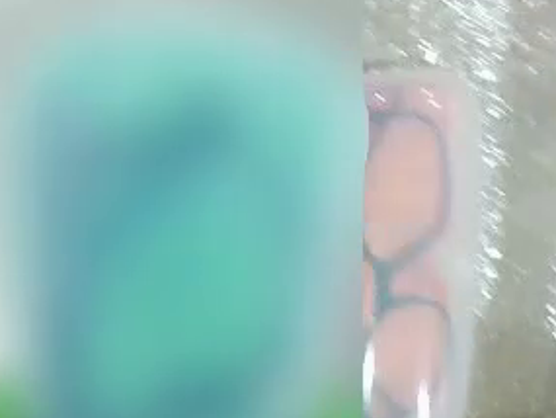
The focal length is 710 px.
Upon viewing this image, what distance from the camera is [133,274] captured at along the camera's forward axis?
108 mm

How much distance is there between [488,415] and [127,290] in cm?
26.9

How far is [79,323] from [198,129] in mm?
36

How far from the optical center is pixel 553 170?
0.293 metres

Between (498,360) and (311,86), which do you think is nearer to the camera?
(311,86)

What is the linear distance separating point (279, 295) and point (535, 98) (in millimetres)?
211

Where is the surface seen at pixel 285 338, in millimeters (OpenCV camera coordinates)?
(1, 21, 116)

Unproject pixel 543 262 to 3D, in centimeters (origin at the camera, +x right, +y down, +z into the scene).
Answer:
(12.0, 2.3, 30.4)

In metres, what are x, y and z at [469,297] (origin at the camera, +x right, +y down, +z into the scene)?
(0.083, 0.038, 0.297)

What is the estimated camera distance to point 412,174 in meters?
0.268

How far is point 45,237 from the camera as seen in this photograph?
0.105 m

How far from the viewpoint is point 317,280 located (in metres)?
0.114

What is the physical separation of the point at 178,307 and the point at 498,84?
0.211 m

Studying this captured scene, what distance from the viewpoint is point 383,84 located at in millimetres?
255

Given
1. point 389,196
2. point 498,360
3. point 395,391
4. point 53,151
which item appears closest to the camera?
point 53,151

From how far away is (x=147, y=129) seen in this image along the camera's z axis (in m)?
0.103

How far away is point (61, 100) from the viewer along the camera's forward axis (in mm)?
101

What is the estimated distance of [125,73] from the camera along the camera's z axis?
0.101 metres

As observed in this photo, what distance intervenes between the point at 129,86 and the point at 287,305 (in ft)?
0.140

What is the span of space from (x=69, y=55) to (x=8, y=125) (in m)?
0.014

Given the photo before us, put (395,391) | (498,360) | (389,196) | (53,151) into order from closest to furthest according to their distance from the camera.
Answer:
(53,151) < (389,196) < (395,391) < (498,360)

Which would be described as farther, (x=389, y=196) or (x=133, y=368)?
(x=389, y=196)

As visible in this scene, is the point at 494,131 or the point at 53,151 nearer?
the point at 53,151
